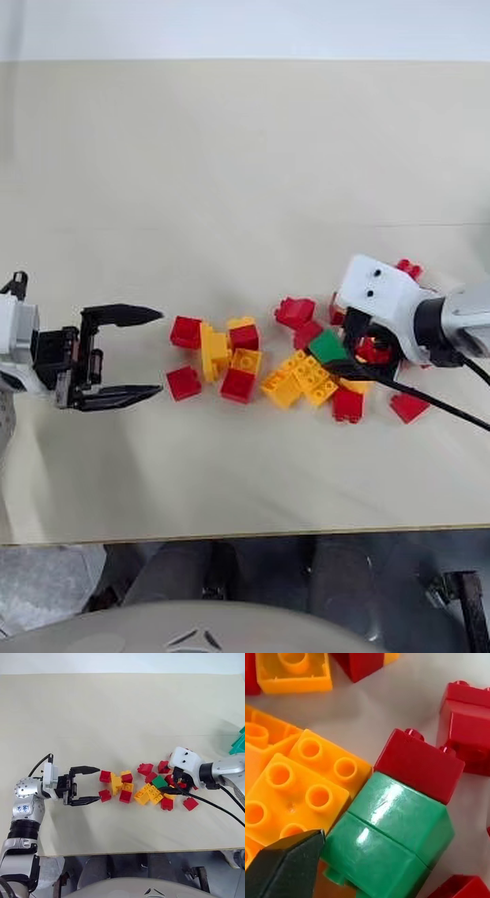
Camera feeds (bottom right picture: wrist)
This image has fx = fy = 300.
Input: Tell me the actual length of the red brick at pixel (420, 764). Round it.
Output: roughly 0.03 metres
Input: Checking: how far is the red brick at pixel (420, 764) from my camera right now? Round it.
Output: roughly 0.10 metres
